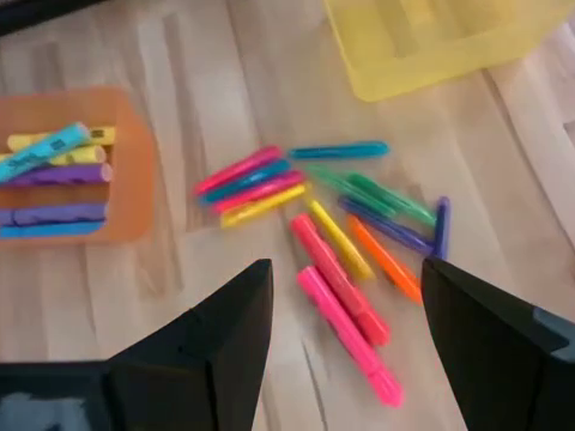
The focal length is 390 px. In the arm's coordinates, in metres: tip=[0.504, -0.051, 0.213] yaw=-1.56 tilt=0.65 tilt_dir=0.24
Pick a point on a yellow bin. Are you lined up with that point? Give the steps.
Yellow bin: pixel (424, 58)
Going straight down, the gripper lands at: (375, 305)
Error right in the picture ~ 0.047 m
Error up in the picture ~ 0.188 m
Picture right, in the arm's axes = (cos(yaw), sin(yaw)) = (cos(-1.56), sin(-1.56)) = (0.011, -1.000)
Picture up, in the arm's axes = (-sin(yaw), cos(yaw)) = (1.000, 0.011)
Move = error right * picture right + error up * picture up = 0.047 * (0.011, -1.000) + 0.188 * (1.000, 0.011) = (0.189, -0.045) m
Goal = tip + move = (0.504, -0.051) + (0.189, -0.045) = (0.693, -0.096) m
Distance to move = sqrt(0.189**2 + (-0.045)**2) = 0.194 m
Lined up (within 0.02 m)? 0.194 >= 0.02, so no
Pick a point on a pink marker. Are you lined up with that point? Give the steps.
Pink marker: pixel (387, 388)
Going straight down, the gripper lands at: (375, 305)
Error right in the picture ~ 0.007 m
Error up in the picture ~ -0.061 m
Picture right, in the arm's axes = (cos(yaw), sin(yaw)) = (cos(-1.56), sin(-1.56)) = (0.011, -1.000)
Picture up, in the arm's axes = (-sin(yaw), cos(yaw)) = (1.000, 0.011)
Move = error right * picture right + error up * picture up = 0.007 * (0.011, -1.000) + (-0.061) * (1.000, 0.011) = (-0.061, -0.008) m
Goal = tip + move = (0.504, -0.051) + (-0.061, -0.008) = (0.443, -0.059) m
Distance to move = sqrt((-0.061)**2 + (-0.008)**2) = 0.062 m
Lined up (within 0.02 m)? 0.062 >= 0.02, so no
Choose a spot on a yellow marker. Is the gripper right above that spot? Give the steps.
Yellow marker: pixel (363, 273)
Going straight down, the gripper lands at: (375, 305)
Error right in the picture ~ -0.009 m
Error up in the picture ~ 0.025 m
Picture right, in the arm's axes = (cos(yaw), sin(yaw)) = (cos(-1.56), sin(-1.56)) = (0.011, -1.000)
Picture up, in the arm's axes = (-sin(yaw), cos(yaw)) = (1.000, 0.011)
Move = error right * picture right + error up * picture up = -0.009 * (0.011, -1.000) + 0.025 * (1.000, 0.011) = (0.025, 0.009) m
Goal = tip + move = (0.504, -0.051) + (0.025, 0.009) = (0.529, -0.042) m
Distance to move = sqrt(0.025**2 + 0.009**2) = 0.027 m
Lined up (within 0.02 m)? 0.027 >= 0.02, so no
